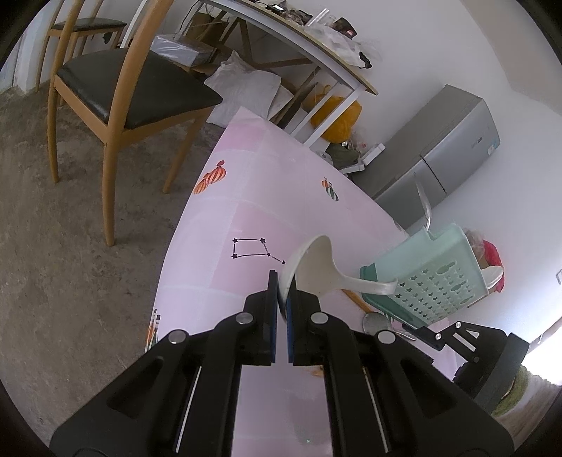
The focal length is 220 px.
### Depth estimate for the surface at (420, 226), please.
Roughly 1899 mm from the viewpoint.

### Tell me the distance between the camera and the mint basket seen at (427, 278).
201 mm from the camera.

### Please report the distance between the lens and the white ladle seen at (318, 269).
Maybe 138 mm.

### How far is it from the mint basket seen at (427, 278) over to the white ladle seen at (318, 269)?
Just about 158 mm.

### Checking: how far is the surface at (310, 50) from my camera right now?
I'd estimate 596 mm.

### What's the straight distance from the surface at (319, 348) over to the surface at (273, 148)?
Straight line: 300 mm.

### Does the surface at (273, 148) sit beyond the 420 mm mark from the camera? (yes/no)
No.

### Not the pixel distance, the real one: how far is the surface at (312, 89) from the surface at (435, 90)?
1346 mm or so.

